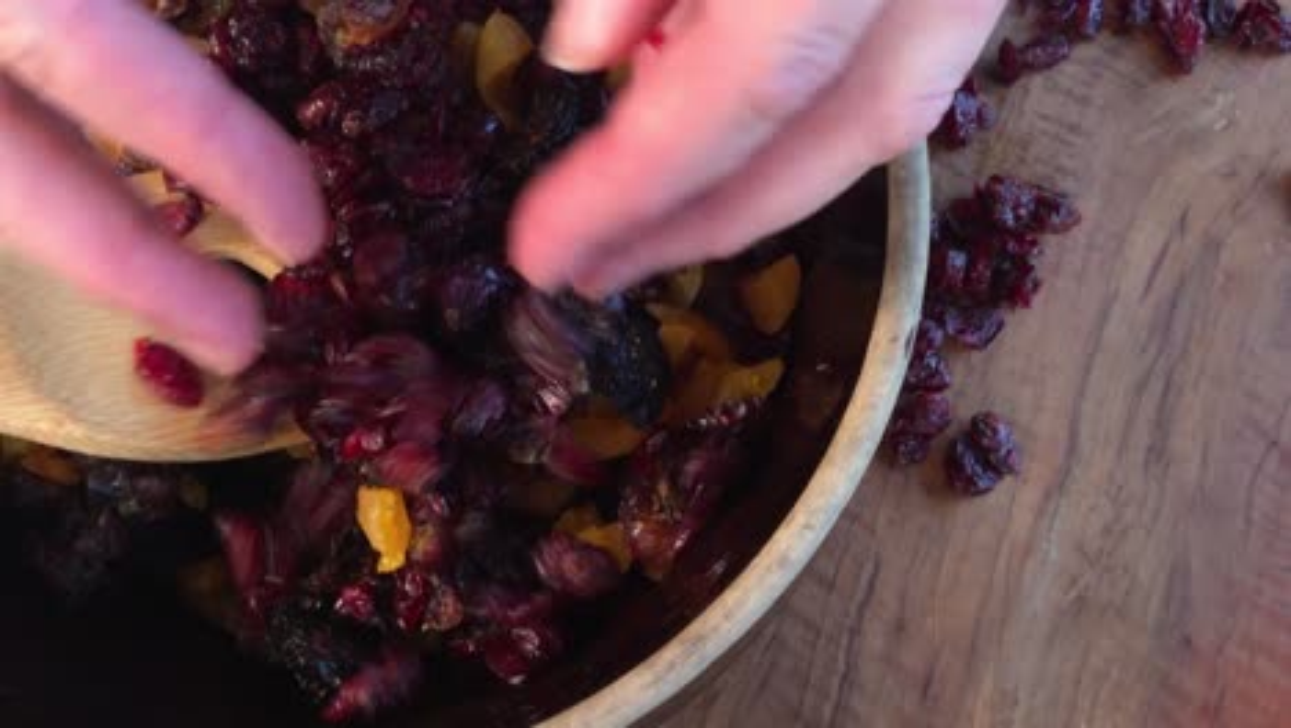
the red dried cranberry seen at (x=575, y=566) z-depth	42.7 cm
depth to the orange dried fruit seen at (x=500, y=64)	43.0 cm
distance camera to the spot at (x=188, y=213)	43.1 cm
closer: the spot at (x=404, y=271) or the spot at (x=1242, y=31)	The spot at (x=404, y=271)
